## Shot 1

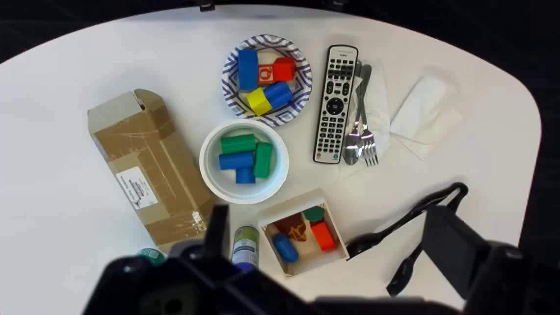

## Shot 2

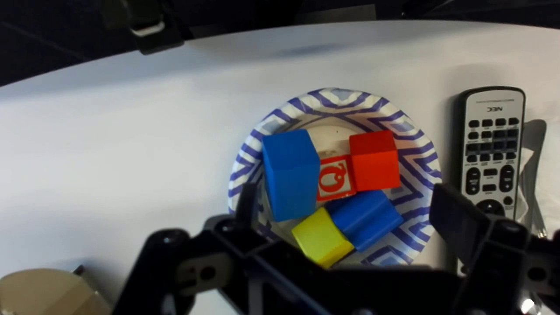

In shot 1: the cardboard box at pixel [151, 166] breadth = 5.4 inches
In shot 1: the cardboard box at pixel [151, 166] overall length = 10.7 inches
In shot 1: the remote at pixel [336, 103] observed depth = 25.2 inches
